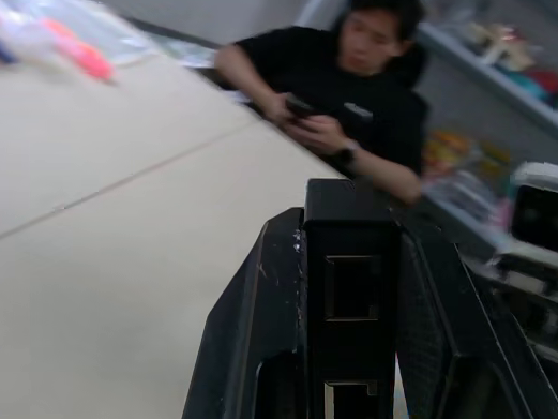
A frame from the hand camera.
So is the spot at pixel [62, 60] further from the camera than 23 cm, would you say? yes
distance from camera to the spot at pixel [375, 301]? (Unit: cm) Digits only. 8.1
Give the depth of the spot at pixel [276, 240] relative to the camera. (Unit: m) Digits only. 0.075
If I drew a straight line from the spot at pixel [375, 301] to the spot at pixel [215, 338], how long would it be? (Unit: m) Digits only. 0.032
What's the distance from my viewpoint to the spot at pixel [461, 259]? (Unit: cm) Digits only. 7.0
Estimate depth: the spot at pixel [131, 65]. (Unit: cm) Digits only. 57.8
